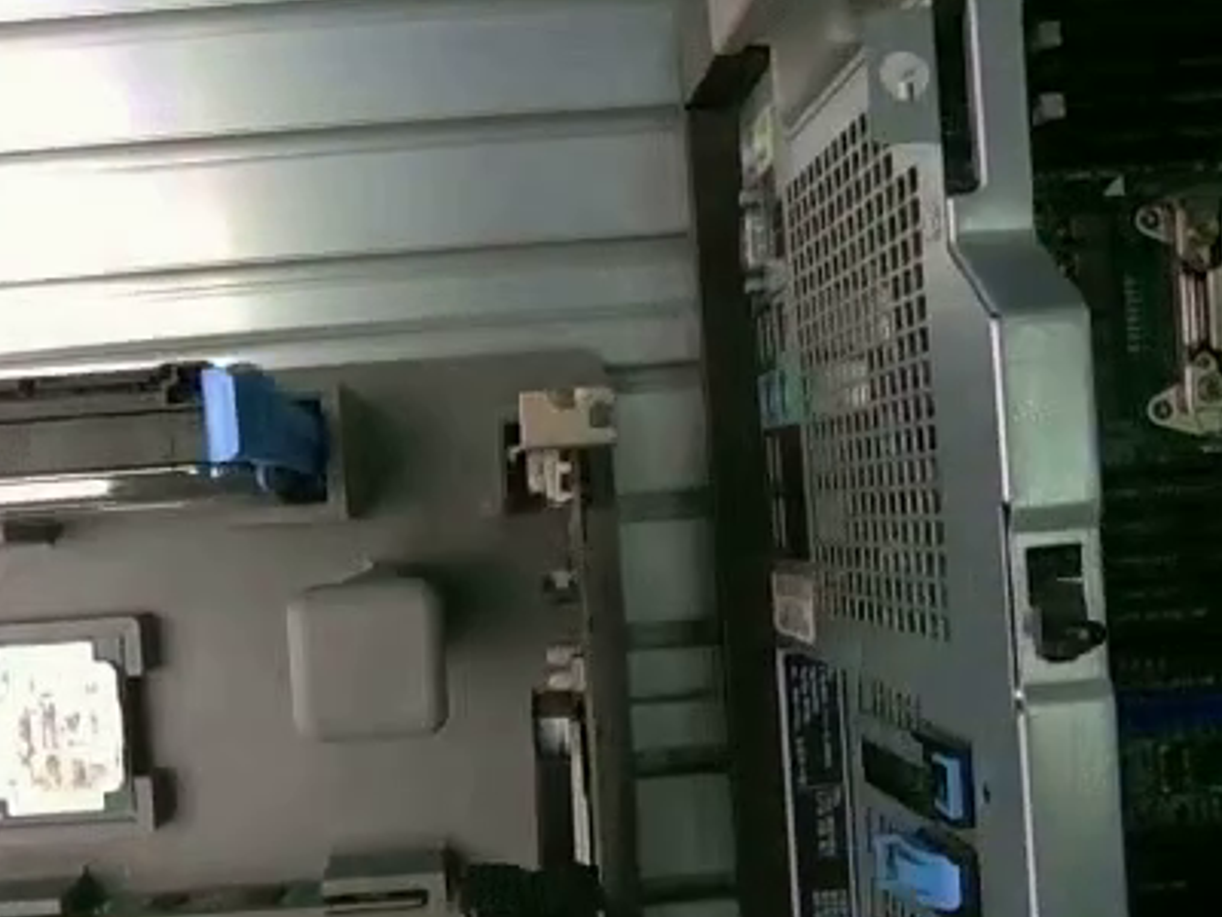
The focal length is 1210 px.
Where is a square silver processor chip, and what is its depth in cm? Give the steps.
Location: (47, 707)
Edges: (42, 646), (53, 814)
Span in the image = sqrt((53 - 42)**2 + (814 - 646)**2) = 168 px
Real span ~ 4.9 cm
Depth = focal length * real span / span in the image = 1210 * 4.9 / 168 = 35.3 cm
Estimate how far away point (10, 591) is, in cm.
36.3
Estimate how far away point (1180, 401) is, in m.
0.354
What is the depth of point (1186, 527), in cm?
35.6
